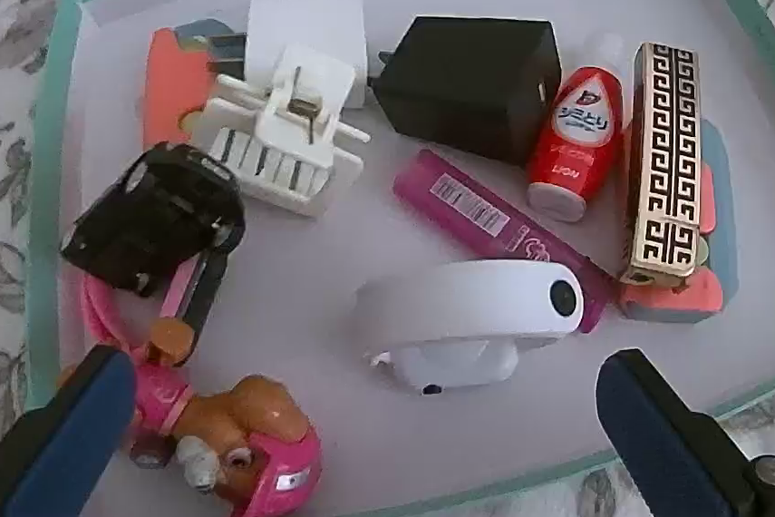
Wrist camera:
Estimate the camera's range to the small red bottle. Measure in cm. -> About 17.0 centimeters.
I'm curious how wide the black charger cube at (475, 86) is. Measure in cm. -> About 5.6 centimeters.
In this picture, how far from the camera is the black charger cube at (475, 86)? Measure in cm. -> About 16.3 centimeters.
How far apart are the black charger cube at (475, 86) and the small red bottle at (580, 140) in real space, point to point? Measure in cm. -> About 4.0 centimeters.
